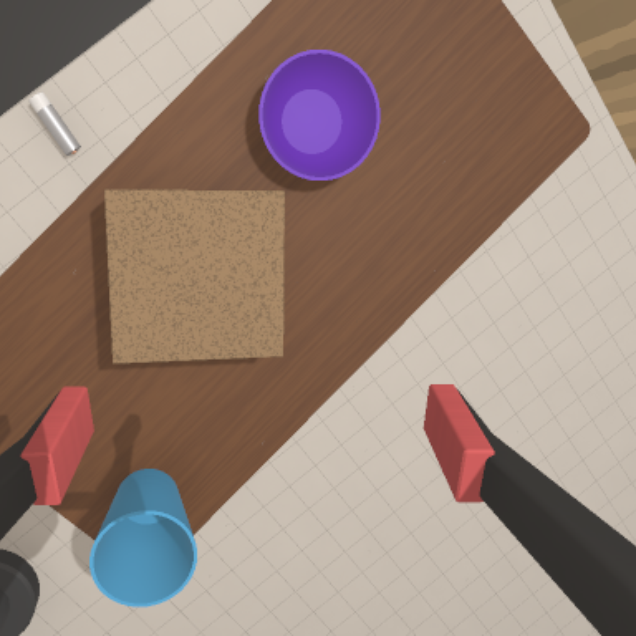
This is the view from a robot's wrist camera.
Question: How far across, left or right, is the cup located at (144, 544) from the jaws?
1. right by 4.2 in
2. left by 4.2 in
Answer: 2

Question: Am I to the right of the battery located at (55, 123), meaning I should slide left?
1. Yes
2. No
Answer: 1

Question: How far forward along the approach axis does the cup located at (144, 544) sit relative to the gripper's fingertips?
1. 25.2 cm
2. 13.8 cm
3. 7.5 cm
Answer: 1

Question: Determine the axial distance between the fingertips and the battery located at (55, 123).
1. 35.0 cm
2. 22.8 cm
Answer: 1

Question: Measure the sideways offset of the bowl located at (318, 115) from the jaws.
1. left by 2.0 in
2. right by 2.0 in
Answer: 2

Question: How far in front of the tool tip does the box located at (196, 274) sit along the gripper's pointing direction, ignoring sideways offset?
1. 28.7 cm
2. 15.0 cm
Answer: 1

